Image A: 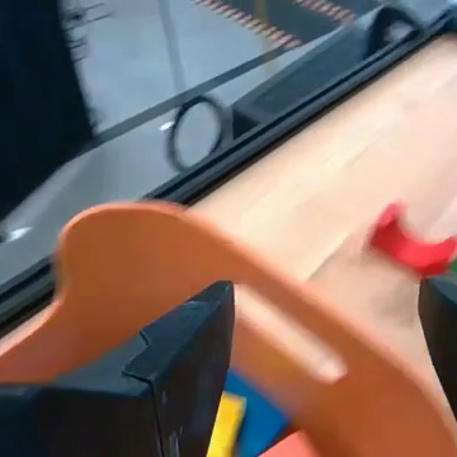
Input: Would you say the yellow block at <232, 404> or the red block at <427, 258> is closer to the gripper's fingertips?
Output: yellow block
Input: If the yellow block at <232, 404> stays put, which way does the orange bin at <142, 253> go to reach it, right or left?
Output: right
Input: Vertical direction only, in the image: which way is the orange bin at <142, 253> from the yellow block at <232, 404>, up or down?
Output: up
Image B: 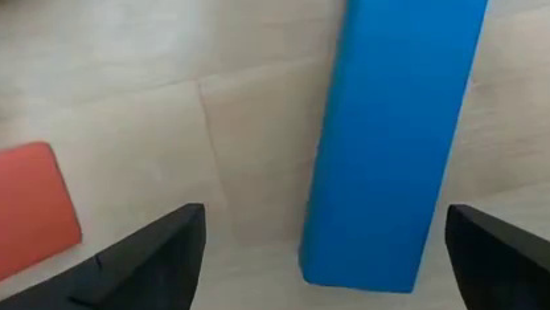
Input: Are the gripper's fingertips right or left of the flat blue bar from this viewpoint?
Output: left
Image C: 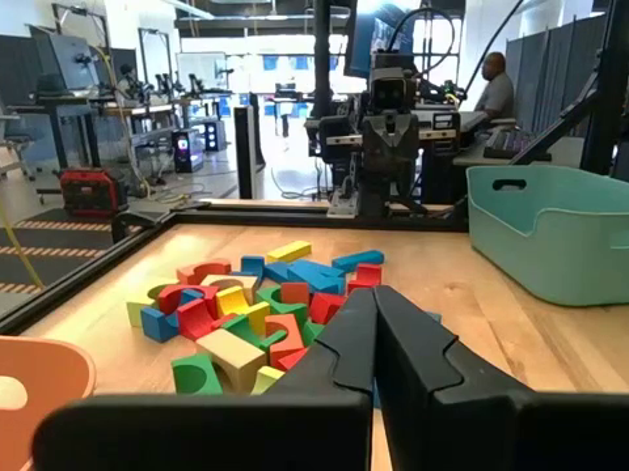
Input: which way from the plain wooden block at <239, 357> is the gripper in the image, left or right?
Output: right
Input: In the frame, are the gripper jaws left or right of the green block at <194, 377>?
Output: right
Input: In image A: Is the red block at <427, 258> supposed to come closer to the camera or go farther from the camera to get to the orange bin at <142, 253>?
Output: closer
